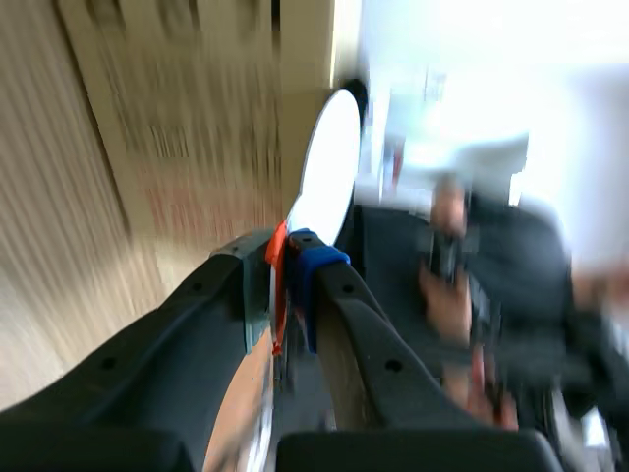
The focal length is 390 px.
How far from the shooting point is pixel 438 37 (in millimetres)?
2088

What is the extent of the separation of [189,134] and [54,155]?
5.3 centimetres

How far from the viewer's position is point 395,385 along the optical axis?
5.8 cm

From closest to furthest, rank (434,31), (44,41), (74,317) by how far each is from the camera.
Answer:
(44,41)
(74,317)
(434,31)

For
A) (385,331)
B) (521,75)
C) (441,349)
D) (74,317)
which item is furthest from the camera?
(521,75)

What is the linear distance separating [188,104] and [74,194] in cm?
6.5

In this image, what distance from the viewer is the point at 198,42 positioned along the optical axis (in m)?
0.13

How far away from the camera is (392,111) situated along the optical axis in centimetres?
253.7

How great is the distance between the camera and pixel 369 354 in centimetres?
6.4

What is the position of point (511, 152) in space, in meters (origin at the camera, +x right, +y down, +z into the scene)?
(1.228, -0.519, 2.456)

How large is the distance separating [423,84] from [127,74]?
2.58m

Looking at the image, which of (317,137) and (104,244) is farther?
(104,244)

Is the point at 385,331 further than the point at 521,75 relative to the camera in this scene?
No

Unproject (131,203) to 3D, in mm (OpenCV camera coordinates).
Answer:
(-94, -15, 191)

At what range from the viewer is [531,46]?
1.99 meters

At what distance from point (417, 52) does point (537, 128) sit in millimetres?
873

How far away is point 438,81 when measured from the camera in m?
2.43

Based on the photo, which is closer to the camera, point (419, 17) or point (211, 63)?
point (211, 63)

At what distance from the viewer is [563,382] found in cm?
74.0

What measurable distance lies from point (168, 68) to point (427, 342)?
0.76m

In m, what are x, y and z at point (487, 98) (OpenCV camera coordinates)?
(1.051, -0.847, 2.397)

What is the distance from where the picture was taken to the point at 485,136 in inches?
96.45

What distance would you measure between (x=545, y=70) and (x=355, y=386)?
2.75 meters
